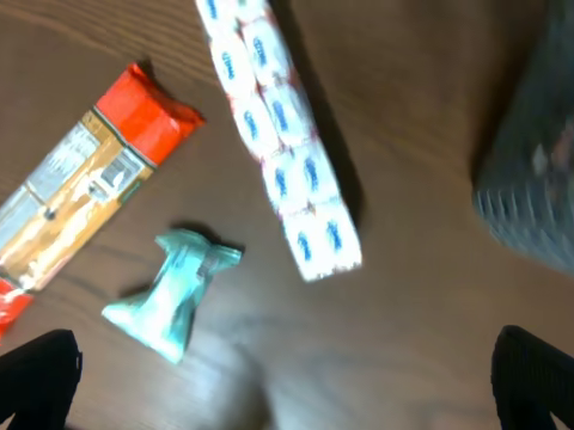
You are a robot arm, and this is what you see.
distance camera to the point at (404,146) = 38.2 centimetres
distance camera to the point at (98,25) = 39.4 centimetres
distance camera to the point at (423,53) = 38.1 centimetres
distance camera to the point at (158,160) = 37.5 centimetres
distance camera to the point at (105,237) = 39.2 centimetres
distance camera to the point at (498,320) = 37.8 centimetres
